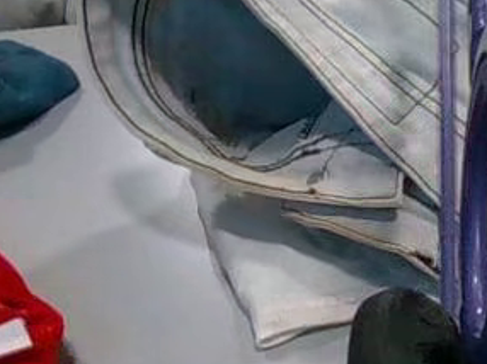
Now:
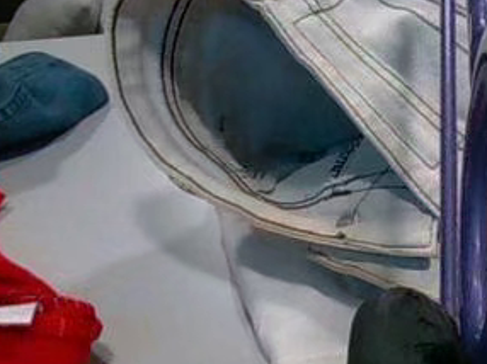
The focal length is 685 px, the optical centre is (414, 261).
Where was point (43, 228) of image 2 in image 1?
[21, 207]
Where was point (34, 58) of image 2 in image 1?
[3, 47]
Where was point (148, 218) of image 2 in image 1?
[125, 193]
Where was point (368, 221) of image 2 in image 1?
[337, 177]
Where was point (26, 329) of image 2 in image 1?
moved
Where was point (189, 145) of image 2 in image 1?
[163, 115]
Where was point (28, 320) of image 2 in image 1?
moved
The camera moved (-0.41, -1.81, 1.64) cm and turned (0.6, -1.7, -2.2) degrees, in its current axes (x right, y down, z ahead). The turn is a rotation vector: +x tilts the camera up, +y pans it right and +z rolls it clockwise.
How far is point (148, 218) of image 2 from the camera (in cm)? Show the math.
Same point in image 1: (125, 193)
Lens distortion: small
Corrected for the turn = (125, 193) rotated by (-0.6, 1.7, 2.2) degrees = (152, 190)
Disparity in y = 190 - 218 = -28 px
Pixels from centre = 190 - 261 = -71 px
Depth = (focal length * move down - pixels from centre * move ahead) / disparity = (685 * (-1.81) - (-71) * 1.64) / (-28) = (-1239.85 - (-116.44)) / (-28) = -1123.41 / (-28) = 40.1 cm
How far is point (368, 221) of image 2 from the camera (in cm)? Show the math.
Same point in image 1: (337, 177)
Lens distortion: small
Corrected for the turn = (337, 177) rotated by (-0.6, 1.7, 2.2) degrees = (361, 182)
Disparity in y = 182 - 221 = -39 px
Pixels from centre = 182 - 261 = -79 px
Depth = (focal length * move down - pixels from centre * move ahead) / disparity = (685 * (-1.81) - (-79) * 1.64) / (-39) = (-1239.85 - (-129.56)) / (-39) = -1110.29 / (-39) = 28.5 cm
